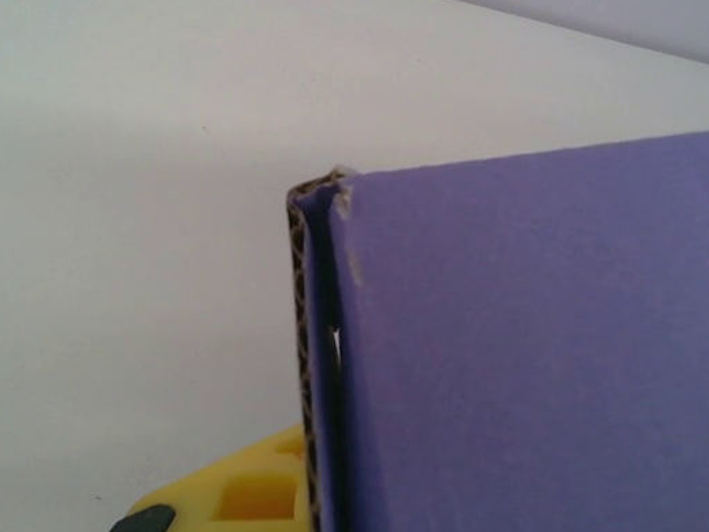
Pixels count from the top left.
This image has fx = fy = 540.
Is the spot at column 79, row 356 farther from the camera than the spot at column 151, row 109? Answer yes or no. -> no
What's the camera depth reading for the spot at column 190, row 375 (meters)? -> 0.241
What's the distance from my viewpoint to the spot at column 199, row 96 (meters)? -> 0.334
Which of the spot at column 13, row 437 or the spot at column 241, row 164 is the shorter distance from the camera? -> spot at column 13, row 437
